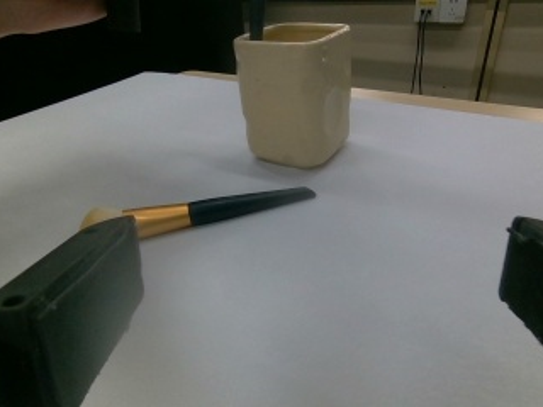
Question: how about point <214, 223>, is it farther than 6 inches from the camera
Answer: Yes

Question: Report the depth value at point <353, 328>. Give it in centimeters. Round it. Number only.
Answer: 19

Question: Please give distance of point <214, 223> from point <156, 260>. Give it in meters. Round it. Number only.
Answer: 0.05

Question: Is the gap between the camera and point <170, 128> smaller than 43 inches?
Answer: Yes

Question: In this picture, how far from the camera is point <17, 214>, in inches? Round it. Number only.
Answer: 13

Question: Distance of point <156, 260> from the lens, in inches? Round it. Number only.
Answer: 10

